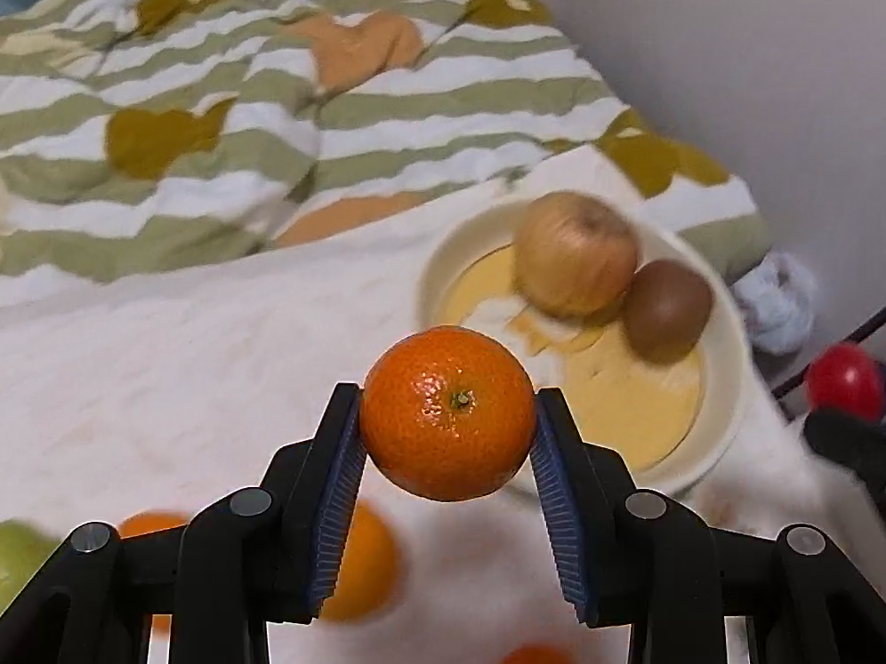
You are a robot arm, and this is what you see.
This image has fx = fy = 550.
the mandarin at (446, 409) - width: 1.3 inches
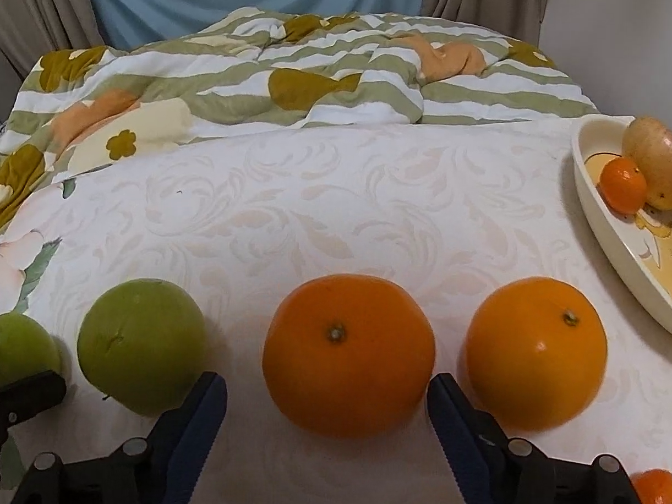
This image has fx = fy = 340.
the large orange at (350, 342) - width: 2.1 inches
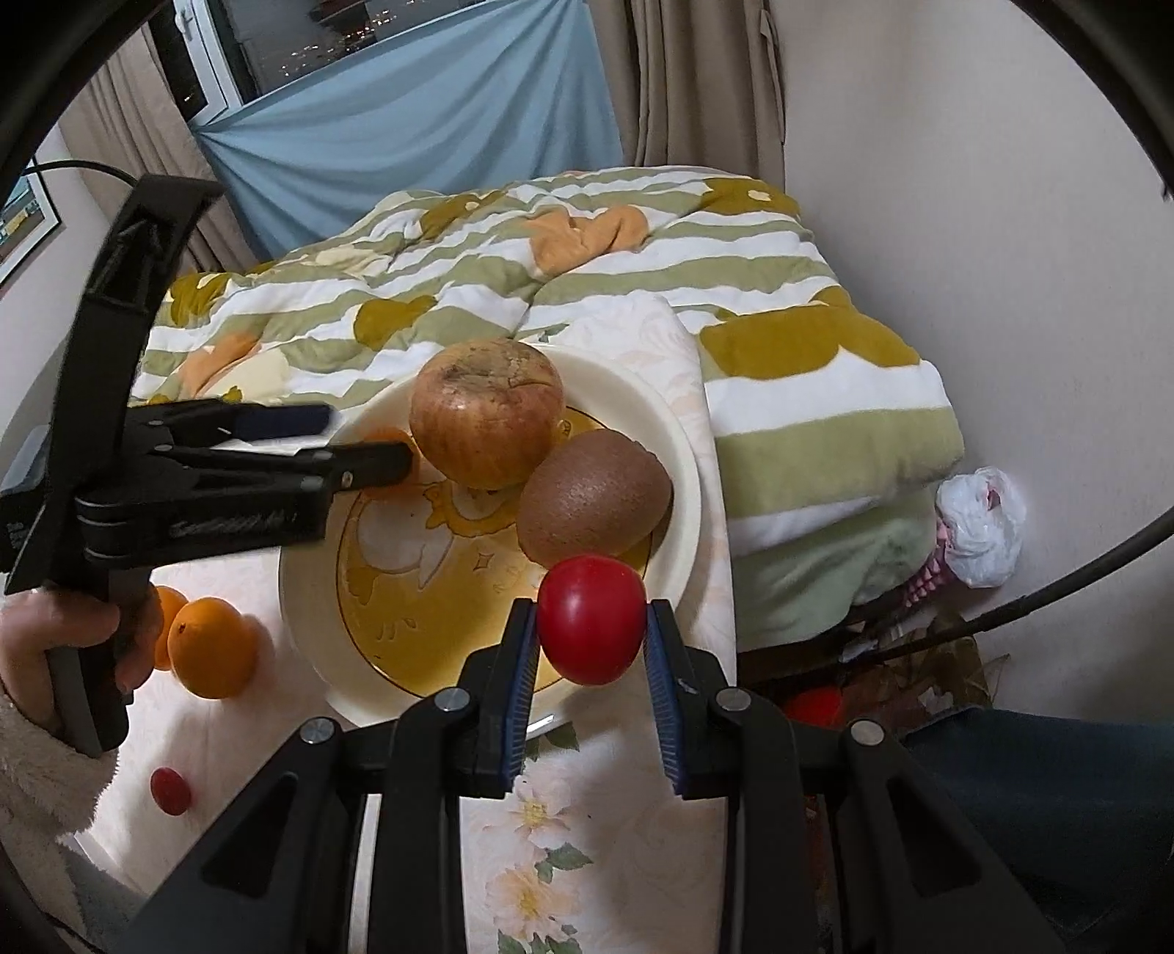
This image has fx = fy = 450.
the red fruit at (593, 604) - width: 1.1 inches
